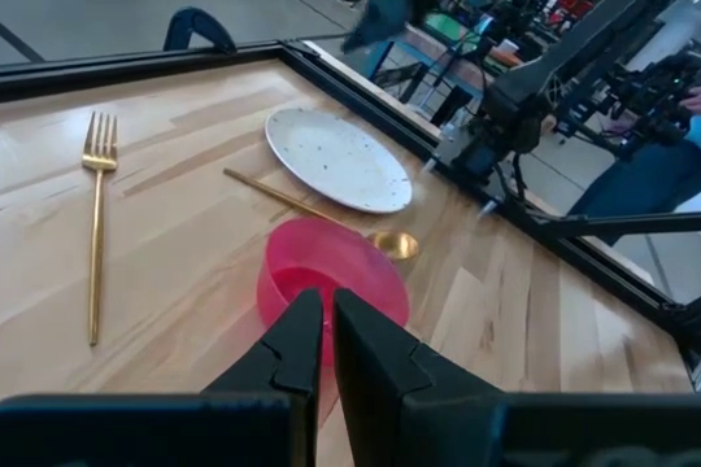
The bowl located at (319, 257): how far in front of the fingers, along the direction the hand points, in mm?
247 millimeters
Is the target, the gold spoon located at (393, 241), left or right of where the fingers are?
Right
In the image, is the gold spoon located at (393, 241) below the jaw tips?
No
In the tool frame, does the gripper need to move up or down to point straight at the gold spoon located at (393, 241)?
Down
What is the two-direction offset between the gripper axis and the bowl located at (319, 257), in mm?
Right by 10 millimeters and down by 88 millimeters
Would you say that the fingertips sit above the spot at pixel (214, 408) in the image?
Yes
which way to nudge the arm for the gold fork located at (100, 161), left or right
Left
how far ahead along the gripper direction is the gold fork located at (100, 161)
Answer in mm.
259 millimeters
